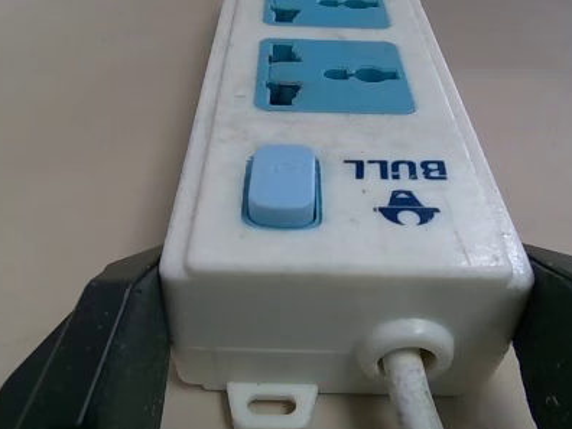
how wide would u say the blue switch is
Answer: 1.1cm.
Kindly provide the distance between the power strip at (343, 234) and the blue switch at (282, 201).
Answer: 1.1cm.
